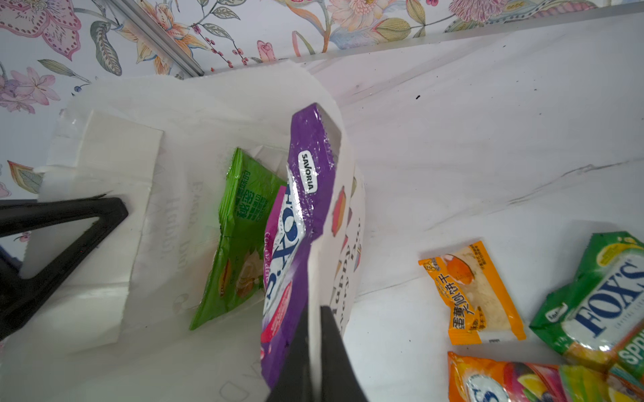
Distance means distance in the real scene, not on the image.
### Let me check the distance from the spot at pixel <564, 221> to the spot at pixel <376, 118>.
0.274 metres

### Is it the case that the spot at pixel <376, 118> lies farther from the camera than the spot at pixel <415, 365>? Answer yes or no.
Yes

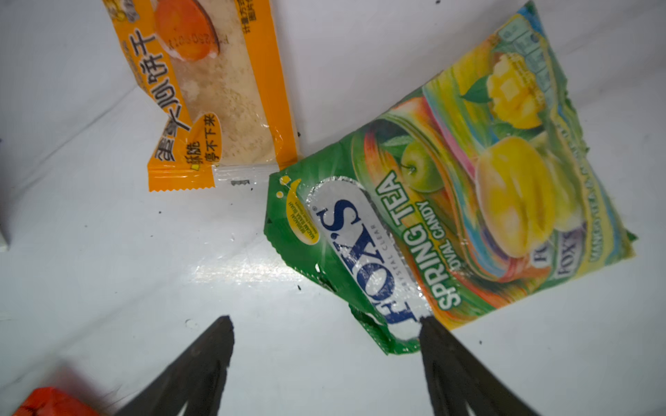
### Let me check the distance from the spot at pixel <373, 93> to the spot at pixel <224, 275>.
0.140 metres

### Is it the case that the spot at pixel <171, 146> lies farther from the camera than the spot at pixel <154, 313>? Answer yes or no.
No

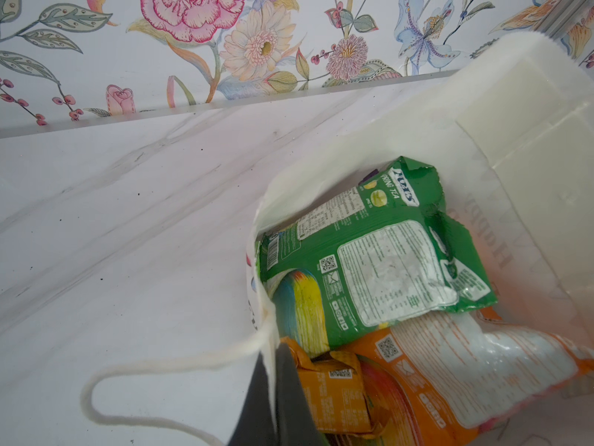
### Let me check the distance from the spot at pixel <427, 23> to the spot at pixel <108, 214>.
0.686 metres

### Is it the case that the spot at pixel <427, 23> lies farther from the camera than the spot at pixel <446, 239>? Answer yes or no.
Yes

